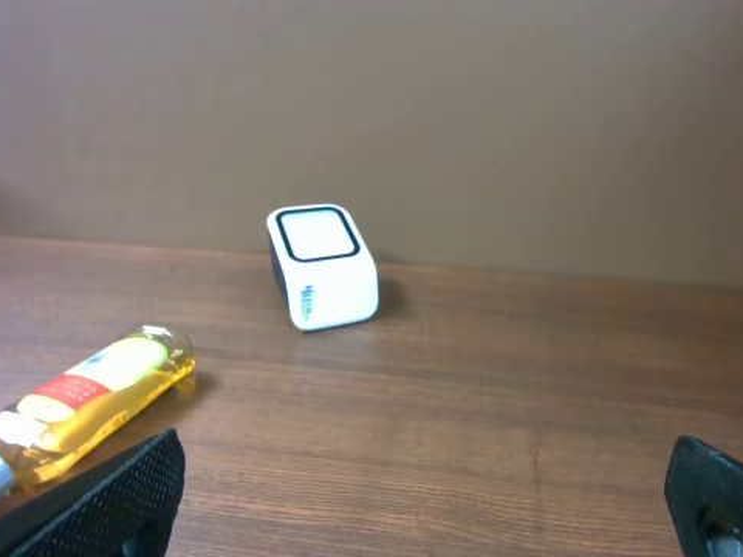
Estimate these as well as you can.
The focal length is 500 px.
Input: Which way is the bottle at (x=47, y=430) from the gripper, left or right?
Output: From what I can see, left.
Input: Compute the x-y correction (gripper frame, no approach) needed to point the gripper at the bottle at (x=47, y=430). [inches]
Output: Shift 9.0 inches to the left and 5.4 inches down.
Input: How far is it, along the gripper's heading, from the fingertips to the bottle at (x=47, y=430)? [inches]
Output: 6.3 inches from the fingertips.
